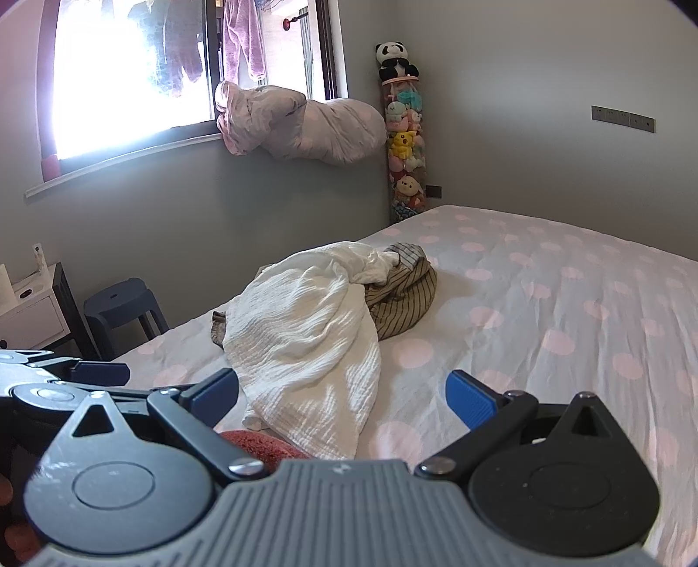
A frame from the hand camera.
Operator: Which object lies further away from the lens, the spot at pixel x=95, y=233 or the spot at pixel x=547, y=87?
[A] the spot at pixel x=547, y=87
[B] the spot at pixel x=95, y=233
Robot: A
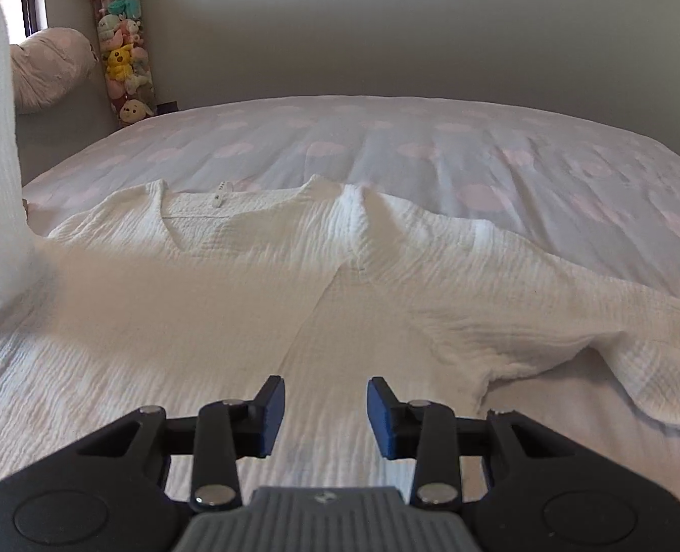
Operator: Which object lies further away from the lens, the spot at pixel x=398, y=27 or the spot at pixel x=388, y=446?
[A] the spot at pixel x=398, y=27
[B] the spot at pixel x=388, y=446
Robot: A
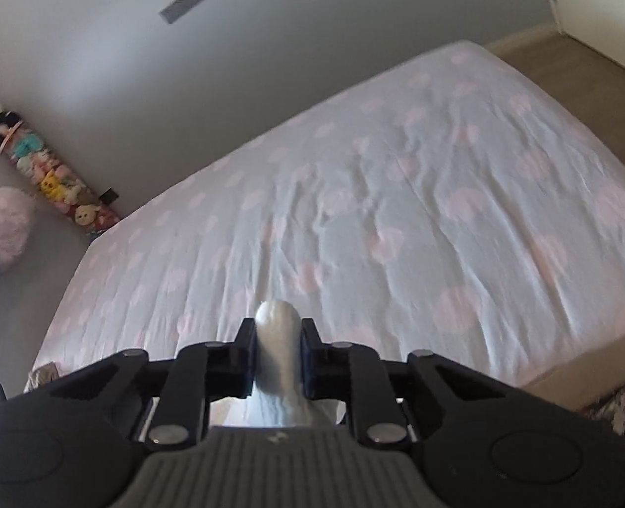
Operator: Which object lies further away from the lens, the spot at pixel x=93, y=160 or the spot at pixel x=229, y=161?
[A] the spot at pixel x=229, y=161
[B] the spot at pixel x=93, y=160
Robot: B
